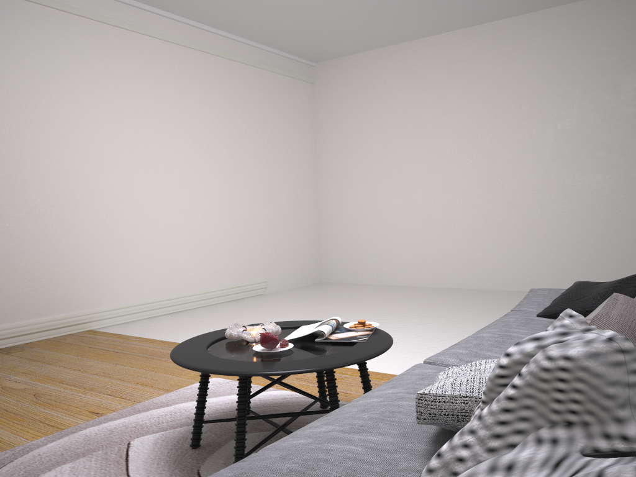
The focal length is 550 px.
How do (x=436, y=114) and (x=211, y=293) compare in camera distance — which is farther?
(x=436, y=114)

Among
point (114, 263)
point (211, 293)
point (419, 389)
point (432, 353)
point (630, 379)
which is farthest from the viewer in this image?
point (211, 293)

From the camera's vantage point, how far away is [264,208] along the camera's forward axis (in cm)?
715

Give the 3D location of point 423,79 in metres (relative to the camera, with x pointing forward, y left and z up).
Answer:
(7.09, -1.07, 2.06)

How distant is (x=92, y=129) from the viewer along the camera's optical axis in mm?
5178

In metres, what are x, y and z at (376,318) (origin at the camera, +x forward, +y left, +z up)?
(5.20, -0.35, -0.75)

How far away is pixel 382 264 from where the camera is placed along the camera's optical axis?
299 inches

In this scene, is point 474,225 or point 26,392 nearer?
point 26,392

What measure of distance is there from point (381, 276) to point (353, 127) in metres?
2.12

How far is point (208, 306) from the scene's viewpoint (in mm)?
6323

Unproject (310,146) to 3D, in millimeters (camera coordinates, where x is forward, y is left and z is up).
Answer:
(7971, 432, 1336)

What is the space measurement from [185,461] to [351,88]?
20.7ft

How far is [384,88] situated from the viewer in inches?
292

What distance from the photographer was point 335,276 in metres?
8.04

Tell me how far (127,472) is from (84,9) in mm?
4508

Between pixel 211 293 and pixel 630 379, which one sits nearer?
pixel 630 379

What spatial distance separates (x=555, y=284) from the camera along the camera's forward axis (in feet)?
20.7

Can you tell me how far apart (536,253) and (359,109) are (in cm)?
308

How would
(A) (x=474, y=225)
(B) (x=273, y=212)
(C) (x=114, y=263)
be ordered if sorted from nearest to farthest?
(C) (x=114, y=263) → (A) (x=474, y=225) → (B) (x=273, y=212)

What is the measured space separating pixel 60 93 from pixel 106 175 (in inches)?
32.4

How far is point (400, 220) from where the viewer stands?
740 centimetres

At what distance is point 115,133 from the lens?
5377 millimetres

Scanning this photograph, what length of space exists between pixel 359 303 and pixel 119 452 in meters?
3.96
